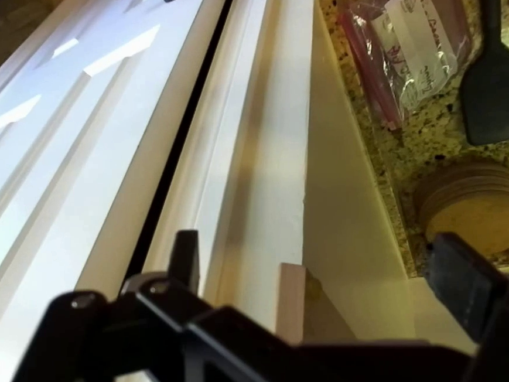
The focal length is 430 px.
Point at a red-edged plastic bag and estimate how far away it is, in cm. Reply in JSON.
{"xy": [409, 34], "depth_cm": 54.0}
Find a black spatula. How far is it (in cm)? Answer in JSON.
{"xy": [495, 87], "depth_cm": 65.2}
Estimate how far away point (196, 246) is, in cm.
14.4
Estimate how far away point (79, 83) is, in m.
0.606
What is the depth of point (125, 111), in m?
0.427
